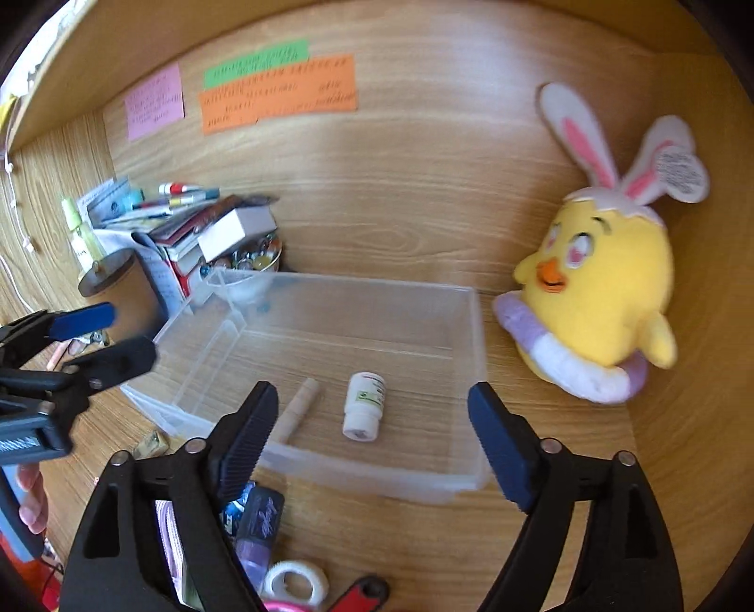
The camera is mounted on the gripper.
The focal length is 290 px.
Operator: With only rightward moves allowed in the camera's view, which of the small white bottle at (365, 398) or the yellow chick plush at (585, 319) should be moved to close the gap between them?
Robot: the small white bottle
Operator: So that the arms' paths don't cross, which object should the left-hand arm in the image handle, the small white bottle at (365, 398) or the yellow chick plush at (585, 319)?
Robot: the small white bottle
